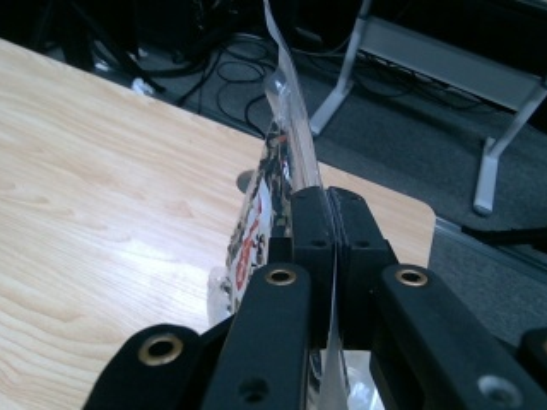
(1) Pixel (16, 369) is how far from the camera?
Options: 6.2 inches | 13.5 inches | 1.3 inches | 2.8 inches
Solution: 13.5 inches
(2) how far pixel (243, 383) from pixel (390, 21)
Options: 109.4 inches | 41.8 inches | 67.6 inches
Solution: 67.6 inches
(3) Estimate, in the real 3D scene, the distance from pixel (525, 192) to pixel (16, 369).
Options: 66.5 inches | 128.5 inches | 34.4 inches
Solution: 66.5 inches
